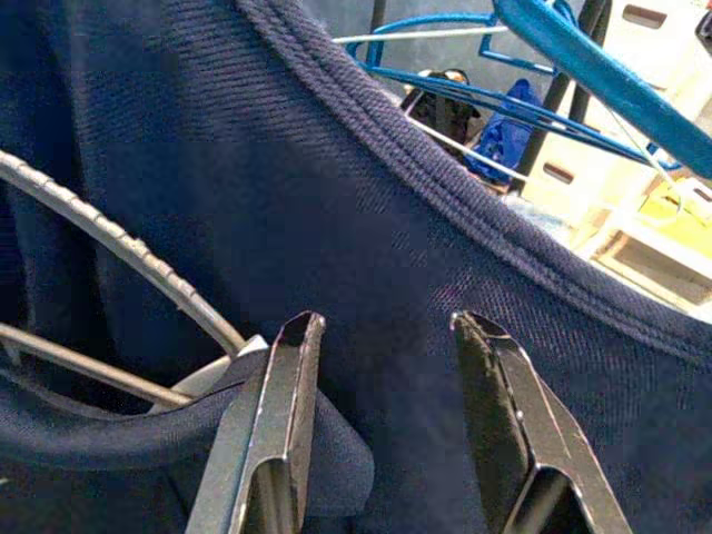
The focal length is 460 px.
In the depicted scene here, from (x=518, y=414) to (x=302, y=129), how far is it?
0.076 metres

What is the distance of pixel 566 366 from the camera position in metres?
0.110

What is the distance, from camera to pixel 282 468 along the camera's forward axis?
65 mm

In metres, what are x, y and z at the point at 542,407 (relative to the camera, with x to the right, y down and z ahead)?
(0.031, 0.023, 0.074)

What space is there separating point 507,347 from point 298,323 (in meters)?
0.044

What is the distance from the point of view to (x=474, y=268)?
0.370 feet

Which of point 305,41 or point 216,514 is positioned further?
point 305,41

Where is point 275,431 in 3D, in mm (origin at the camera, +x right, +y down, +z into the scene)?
(-13, 26, 69)

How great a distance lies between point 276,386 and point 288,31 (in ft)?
0.241

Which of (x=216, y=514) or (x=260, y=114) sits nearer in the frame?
(x=216, y=514)

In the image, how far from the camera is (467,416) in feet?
0.303

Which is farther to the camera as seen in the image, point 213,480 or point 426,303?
point 426,303

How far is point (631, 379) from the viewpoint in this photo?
109 millimetres

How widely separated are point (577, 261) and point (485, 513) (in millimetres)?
60

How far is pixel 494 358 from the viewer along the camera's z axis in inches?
3.33

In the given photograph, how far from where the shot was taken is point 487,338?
0.090m

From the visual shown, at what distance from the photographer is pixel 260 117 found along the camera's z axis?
4.12 inches
